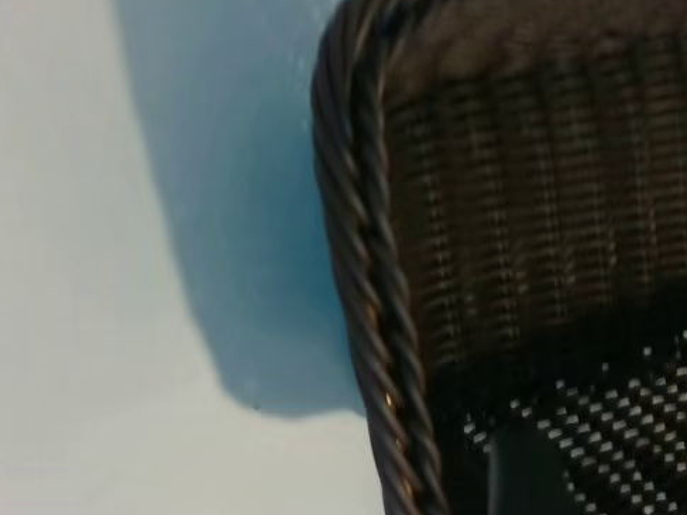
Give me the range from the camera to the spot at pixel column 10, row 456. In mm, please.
271

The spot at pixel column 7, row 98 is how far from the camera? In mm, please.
235

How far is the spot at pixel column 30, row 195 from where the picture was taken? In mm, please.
246

